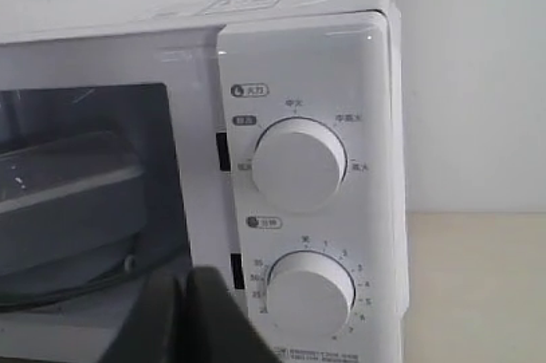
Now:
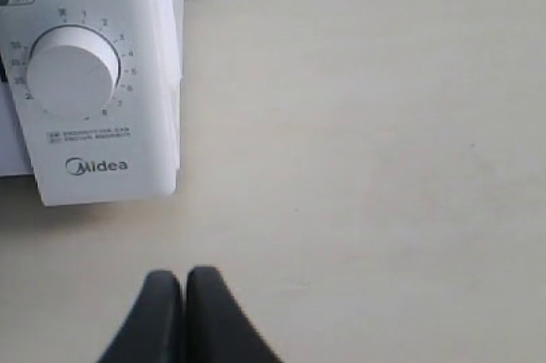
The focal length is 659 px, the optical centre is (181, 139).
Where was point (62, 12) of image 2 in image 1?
[305, 239]
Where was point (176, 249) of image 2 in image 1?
out of view
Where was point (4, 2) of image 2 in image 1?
[254, 224]
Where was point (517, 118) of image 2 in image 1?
out of view
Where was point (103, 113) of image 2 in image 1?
[334, 338]
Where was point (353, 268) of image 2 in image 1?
out of view
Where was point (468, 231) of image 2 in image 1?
out of view
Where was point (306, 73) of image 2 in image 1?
[544, 308]
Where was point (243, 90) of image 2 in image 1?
[470, 319]
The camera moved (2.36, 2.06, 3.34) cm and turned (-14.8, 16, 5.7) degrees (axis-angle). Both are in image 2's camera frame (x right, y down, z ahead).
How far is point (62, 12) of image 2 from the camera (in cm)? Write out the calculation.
In image 1: (305, 239)
Lens distortion: small
With the camera's turn undone = (305, 239) rotated by (14.8, -16, -5.7) degrees = (119, 63)
Disparity in x = 119 - 62 = 57 px
Pixels from centre = 119 - 181 = -62 px
Depth = (focal length * move right - pixels from centre * move ahead) / disparity = (659 * 2.36 - (-62) * 3.34) / 57 = (1555.24 - (-207.08)) / 57 = 1762.32 / 57 = 30.9 cm
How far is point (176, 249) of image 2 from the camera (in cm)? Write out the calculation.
In image 1: out of view, so can't triangulate
Depth ≈ 37.6 cm
